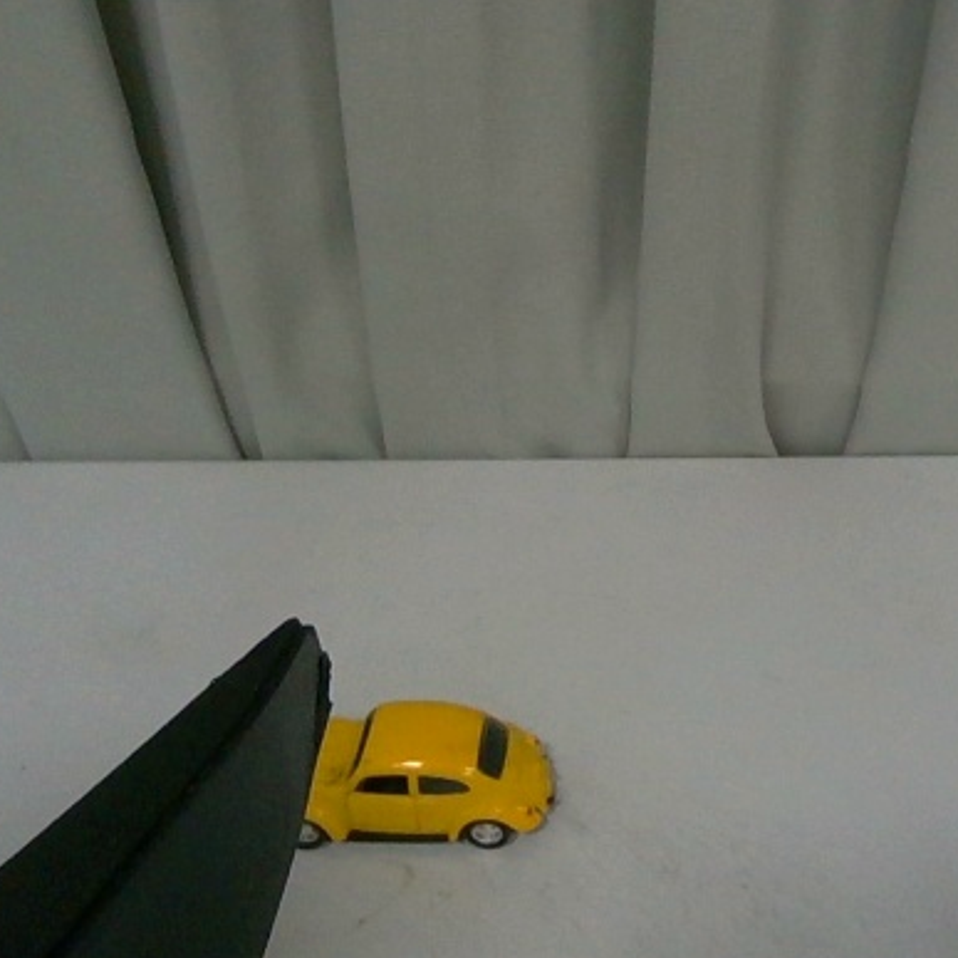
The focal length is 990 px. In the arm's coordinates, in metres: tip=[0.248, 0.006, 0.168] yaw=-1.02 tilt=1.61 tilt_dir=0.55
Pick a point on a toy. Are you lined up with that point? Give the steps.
Toy: pixel (427, 773)
Spot straight below the gripper: below the image
Error right in the image ≈ -0.075 m
Error up in the image ≈ 0.176 m
Image right, in the arm's axes = (cos(yaw), sin(yaw)) = (cos(-1.02), sin(-1.02)) = (0.523, -0.852)
Image up, in the arm's axes = (-sin(yaw), cos(yaw)) = (0.852, 0.523)
Move = error right * image right + error up * image up = -0.075 * (0.523, -0.852) + 0.176 * (0.852, 0.523) = (0.111, 0.156) m
Target = tip + move = (0.248, 0.006) + (0.111, 0.156) = (0.359, 0.162) m
Distance to move = sqrt(0.111^2 + 0.156^2) = 0.191 m
Lined up (within 0.02 m)? 0.191 >= 0.02, so no
